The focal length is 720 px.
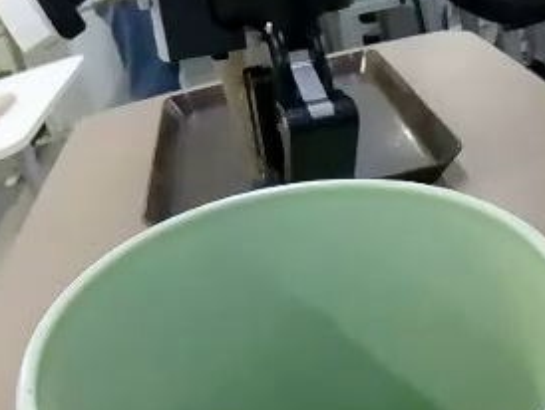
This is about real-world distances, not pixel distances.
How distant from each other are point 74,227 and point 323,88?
480mm

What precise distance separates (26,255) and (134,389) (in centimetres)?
58.7

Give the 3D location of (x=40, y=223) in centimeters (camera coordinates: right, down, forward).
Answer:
(-24.1, 1.9, 73.1)

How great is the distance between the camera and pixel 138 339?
12.1 centimetres

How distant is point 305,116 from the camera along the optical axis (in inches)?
10.52

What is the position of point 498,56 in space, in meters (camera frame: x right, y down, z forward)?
(0.288, -0.190, 0.887)

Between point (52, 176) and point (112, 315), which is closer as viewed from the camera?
point (112, 315)

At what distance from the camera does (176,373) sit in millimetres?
128

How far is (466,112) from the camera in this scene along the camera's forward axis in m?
0.751

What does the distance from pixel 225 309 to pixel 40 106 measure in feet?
3.940

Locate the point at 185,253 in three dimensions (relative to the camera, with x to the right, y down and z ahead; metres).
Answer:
(-0.015, 0.008, 0.125)

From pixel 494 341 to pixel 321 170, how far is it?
17.2 cm

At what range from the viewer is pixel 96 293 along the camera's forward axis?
113 mm

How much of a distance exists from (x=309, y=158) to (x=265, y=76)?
0.150ft

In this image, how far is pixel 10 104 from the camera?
1.314 metres

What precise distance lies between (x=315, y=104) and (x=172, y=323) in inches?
6.26

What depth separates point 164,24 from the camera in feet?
0.932

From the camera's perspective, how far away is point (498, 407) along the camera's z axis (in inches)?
4.77

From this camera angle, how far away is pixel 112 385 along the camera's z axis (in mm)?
116
